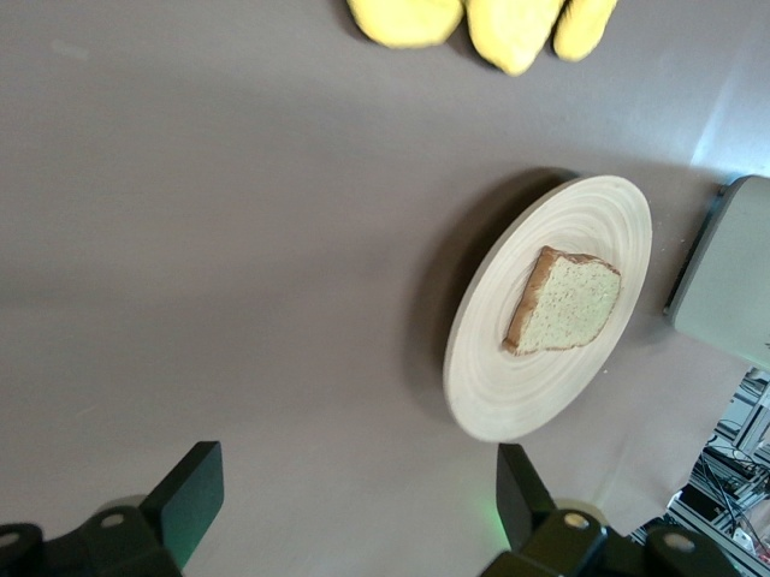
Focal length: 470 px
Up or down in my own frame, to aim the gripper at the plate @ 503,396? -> down
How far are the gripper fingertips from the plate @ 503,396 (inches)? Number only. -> 14.6
